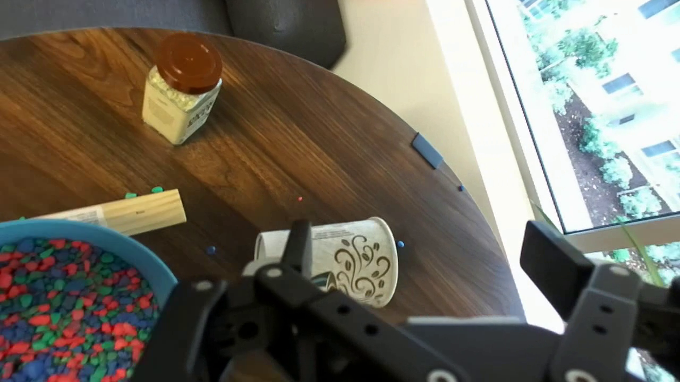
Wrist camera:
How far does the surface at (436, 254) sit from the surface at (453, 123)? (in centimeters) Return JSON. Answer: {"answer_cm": 48.5}
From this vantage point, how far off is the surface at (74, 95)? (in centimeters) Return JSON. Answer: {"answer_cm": 33.2}
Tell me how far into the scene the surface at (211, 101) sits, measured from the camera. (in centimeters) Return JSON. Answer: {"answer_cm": 32.6}
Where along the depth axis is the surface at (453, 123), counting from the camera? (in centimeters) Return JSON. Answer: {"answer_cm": 88.4}
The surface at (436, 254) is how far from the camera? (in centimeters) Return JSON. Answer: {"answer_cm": 48.2}
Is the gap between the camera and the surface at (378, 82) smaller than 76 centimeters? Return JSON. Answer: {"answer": false}
